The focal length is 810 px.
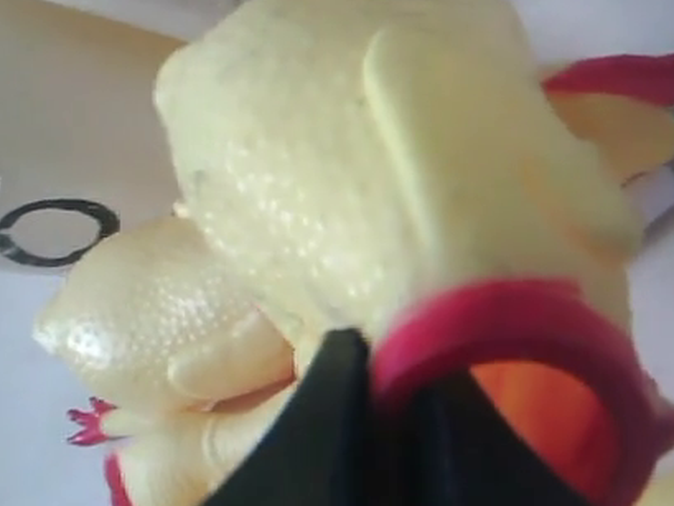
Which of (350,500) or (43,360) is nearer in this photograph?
(350,500)

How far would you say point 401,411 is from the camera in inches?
3.87

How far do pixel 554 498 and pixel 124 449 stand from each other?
27.7 centimetres

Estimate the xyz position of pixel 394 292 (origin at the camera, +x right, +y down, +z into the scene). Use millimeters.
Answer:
(8, 5, 106)

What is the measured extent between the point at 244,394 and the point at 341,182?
198 mm

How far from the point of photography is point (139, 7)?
300 millimetres

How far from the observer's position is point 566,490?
0.08 meters

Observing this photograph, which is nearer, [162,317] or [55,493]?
[162,317]

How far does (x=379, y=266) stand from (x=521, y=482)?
0.126 ft

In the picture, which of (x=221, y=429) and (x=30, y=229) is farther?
(x=30, y=229)

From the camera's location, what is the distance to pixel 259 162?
0.421 feet

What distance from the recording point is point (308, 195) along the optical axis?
0.12m

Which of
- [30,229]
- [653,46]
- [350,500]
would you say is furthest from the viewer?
[30,229]

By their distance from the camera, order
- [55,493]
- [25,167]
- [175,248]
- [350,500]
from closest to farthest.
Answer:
[350,500] → [175,248] → [25,167] → [55,493]

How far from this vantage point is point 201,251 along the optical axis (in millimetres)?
303

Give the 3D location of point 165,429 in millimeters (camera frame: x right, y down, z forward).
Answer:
(-63, 65, 315)

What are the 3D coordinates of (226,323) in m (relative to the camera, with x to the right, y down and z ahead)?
(-0.038, 0.024, 0.287)

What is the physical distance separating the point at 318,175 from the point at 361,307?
2.2cm

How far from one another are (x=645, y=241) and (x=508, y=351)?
145mm

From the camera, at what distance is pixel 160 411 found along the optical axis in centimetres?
31.5

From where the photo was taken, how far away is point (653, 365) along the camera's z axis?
0.22 metres

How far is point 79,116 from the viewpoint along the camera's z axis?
1.147 feet
